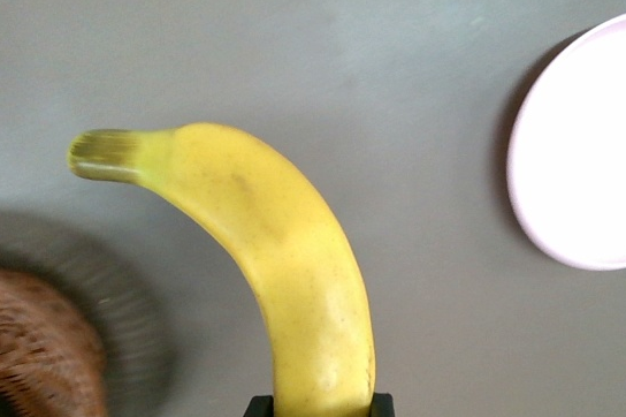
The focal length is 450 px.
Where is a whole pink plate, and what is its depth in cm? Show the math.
Pixel: (617, 138)
Edge pixels: (611, 20), (611, 270)
Size in the image = 270 - 20 = 250 px
Physical size ≈ 19.5 cm
Distance from the camera = focal length · physical size / size in the image = 450 · 19.5 / 250 = 35.1 cm
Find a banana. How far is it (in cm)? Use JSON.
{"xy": [300, 265], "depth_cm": 14.0}
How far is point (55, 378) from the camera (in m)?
0.364
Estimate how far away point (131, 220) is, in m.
0.354
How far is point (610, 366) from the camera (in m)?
0.438
